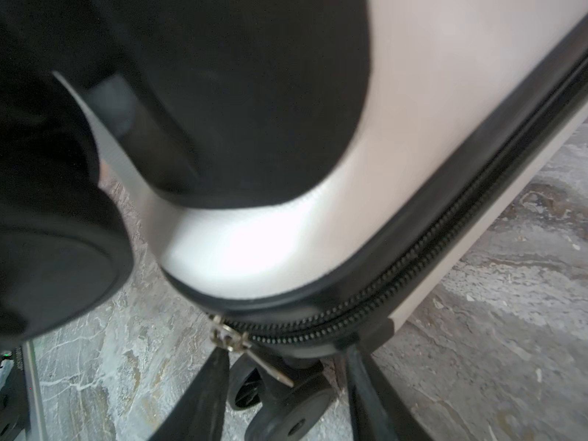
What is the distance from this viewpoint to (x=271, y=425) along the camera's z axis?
0.433 feet

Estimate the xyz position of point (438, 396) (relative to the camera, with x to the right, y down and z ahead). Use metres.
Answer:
(0.085, 0.098, 0.152)

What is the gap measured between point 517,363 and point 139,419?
0.28 metres

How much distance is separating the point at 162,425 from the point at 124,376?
0.813 ft

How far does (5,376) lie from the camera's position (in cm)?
28.9

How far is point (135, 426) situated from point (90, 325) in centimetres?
15.0

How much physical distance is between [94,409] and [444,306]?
32.6cm

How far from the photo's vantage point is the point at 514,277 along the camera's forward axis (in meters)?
0.17

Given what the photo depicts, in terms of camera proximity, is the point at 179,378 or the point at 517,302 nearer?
the point at 517,302

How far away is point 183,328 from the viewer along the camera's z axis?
0.798ft

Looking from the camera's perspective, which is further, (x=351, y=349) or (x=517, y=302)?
(x=517, y=302)

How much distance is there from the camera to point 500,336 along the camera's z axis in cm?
15.6

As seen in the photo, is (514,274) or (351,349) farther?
(514,274)

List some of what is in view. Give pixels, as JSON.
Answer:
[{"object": "black zipper", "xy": [444, 245]}]

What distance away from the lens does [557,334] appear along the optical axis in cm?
14.8

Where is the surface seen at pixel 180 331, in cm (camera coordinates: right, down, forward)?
(-11.4, 10.4, 24.3)

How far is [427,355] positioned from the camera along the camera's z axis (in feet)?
0.54

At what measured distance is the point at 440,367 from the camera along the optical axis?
0.16m
